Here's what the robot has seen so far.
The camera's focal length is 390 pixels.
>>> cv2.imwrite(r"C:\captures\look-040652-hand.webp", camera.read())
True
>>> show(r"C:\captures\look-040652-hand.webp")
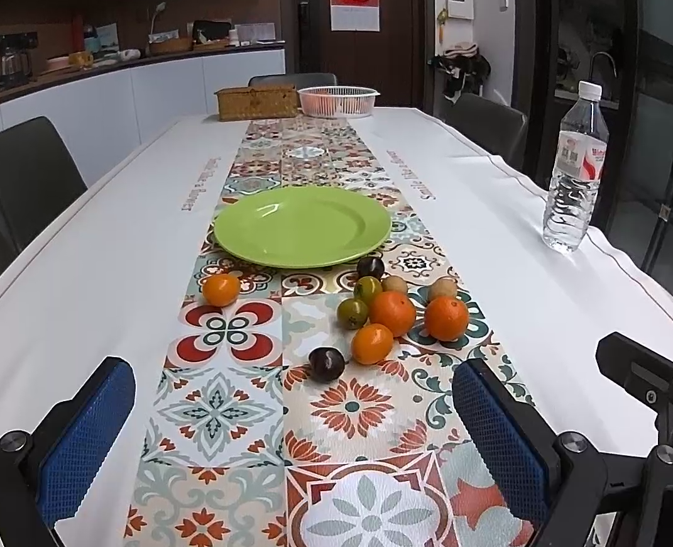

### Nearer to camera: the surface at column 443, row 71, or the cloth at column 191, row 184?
cloth at column 191, row 184

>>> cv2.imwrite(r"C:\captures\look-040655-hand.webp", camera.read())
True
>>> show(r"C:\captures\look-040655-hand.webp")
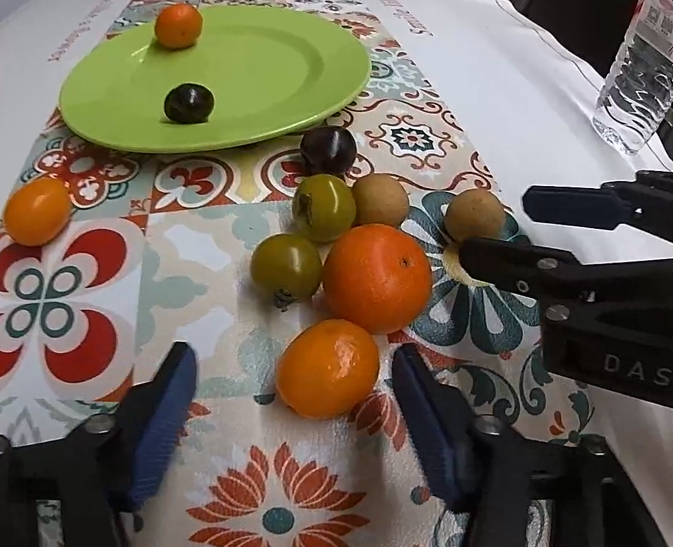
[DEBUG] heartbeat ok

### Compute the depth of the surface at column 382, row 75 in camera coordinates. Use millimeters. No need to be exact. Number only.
269

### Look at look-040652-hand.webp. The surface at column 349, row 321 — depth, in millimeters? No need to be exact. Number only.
333

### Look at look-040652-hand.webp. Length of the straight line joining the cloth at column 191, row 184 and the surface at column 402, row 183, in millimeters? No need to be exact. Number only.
379

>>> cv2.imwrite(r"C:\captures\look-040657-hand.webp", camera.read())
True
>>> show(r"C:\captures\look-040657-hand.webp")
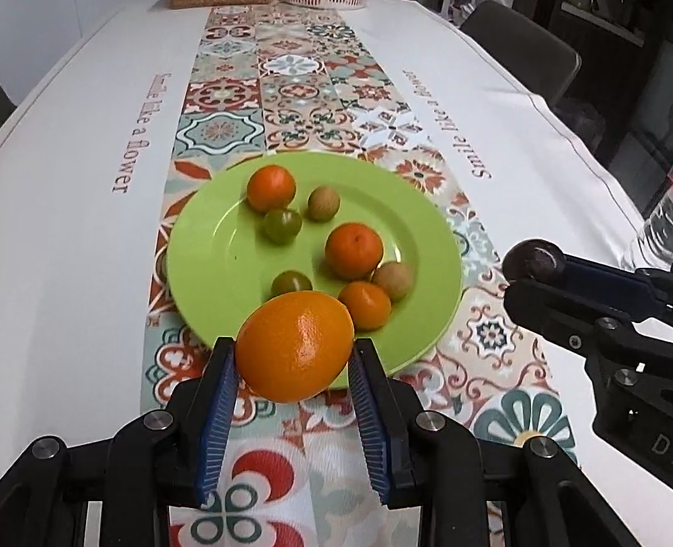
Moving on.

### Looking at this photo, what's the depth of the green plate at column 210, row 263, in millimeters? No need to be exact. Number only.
270

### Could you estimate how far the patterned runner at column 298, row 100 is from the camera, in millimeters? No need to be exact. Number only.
455

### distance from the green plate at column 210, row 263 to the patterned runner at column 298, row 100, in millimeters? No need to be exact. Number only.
286

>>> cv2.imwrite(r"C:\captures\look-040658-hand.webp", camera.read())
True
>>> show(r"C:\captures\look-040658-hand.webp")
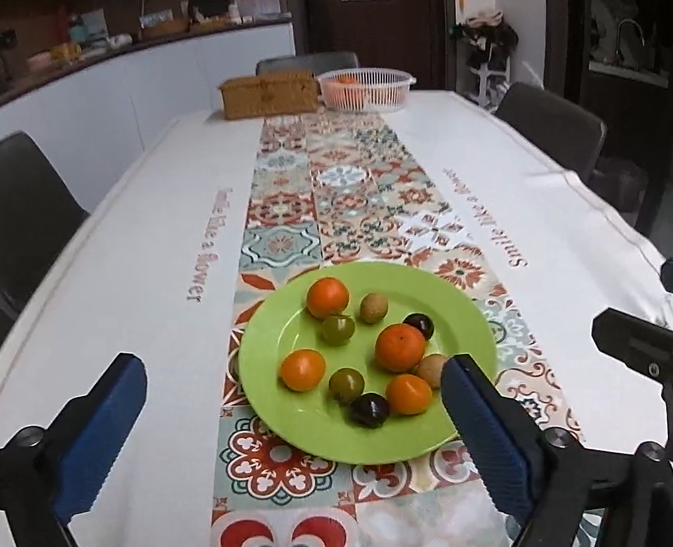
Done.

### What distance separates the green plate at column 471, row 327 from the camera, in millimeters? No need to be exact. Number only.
338

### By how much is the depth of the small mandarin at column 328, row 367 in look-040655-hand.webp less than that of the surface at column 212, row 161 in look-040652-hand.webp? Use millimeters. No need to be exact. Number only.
650

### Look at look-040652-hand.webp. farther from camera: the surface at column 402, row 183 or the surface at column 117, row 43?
surface at column 117, row 43

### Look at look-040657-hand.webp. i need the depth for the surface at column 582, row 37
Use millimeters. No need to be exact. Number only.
1565

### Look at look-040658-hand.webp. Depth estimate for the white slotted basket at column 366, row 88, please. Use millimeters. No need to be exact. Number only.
881

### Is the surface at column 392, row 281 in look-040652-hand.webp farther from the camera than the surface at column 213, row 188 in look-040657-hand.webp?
yes

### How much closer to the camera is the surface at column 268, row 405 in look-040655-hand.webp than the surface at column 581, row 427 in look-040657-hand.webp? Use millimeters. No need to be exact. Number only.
106

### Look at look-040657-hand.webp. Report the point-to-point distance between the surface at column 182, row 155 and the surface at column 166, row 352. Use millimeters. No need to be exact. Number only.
221

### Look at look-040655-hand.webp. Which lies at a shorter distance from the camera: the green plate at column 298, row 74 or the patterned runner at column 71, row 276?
patterned runner

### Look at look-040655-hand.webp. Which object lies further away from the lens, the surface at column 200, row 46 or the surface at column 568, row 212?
surface at column 200, row 46

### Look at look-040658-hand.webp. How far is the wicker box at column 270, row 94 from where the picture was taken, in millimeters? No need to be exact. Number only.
930

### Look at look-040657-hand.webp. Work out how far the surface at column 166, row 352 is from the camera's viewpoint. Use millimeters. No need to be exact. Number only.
239

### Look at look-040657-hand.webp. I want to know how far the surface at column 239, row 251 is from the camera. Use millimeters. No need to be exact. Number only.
291

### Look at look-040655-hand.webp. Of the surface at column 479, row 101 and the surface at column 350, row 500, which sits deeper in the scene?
surface at column 479, row 101

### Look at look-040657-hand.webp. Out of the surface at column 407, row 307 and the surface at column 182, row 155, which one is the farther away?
surface at column 182, row 155

